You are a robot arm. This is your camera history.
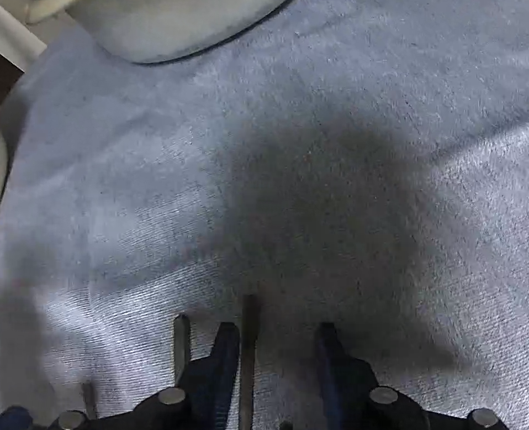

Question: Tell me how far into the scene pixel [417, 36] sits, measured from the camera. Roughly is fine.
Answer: Around 155 mm.

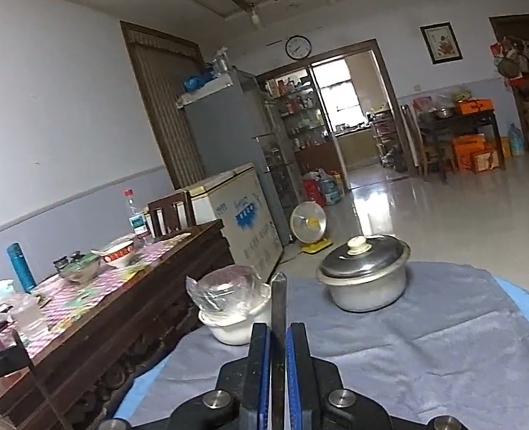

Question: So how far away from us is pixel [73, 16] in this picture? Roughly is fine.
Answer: It's about 1999 mm away.

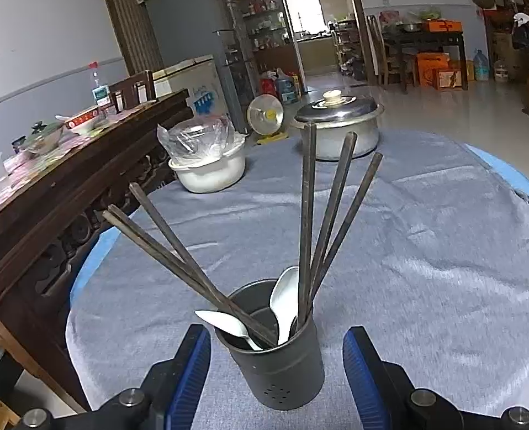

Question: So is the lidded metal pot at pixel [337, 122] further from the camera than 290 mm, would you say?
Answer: yes

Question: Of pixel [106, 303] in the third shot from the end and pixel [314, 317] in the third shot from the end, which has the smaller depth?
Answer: That's pixel [314, 317] in the third shot from the end.

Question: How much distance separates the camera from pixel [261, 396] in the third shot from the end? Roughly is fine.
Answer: I'd say 121 mm.

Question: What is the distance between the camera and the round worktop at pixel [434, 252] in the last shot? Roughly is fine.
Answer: Maybe 409 mm.

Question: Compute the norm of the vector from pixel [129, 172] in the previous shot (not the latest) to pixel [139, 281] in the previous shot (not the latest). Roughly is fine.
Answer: Around 1771 mm, point to point.

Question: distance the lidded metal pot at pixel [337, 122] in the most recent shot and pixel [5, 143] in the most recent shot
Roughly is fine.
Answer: approx 1612 mm

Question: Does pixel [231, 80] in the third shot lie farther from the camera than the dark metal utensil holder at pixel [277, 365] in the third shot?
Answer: yes

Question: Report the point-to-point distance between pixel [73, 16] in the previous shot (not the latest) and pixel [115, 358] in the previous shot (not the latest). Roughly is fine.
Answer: Somewhere around 2585 mm.

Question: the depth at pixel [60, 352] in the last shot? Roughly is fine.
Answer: The depth is 518 mm.

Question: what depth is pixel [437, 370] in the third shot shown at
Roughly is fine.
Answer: About 268 mm.

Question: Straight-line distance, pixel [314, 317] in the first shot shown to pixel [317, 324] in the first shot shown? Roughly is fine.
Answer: Around 3 mm.

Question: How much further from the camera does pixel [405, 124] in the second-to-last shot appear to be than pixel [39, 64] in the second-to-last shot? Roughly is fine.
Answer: Pixel [405, 124] in the second-to-last shot is farther by 2698 mm.

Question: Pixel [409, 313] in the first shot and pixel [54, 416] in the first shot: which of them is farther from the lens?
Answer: Looks like pixel [54, 416] in the first shot.

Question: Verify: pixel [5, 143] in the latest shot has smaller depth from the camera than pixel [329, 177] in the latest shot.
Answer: no

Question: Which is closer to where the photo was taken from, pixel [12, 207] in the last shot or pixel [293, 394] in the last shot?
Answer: Pixel [293, 394] in the last shot.

